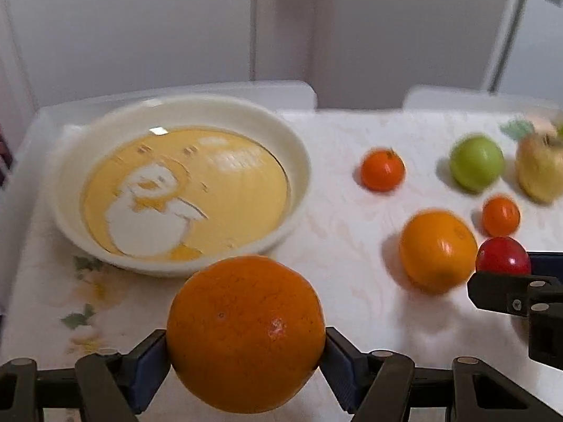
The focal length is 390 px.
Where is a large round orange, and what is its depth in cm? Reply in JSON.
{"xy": [246, 321], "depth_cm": 12.4}
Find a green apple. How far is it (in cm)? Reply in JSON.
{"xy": [477, 162], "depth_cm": 29.3}
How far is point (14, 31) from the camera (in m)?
0.933
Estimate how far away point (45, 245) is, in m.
0.259
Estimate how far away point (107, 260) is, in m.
0.220
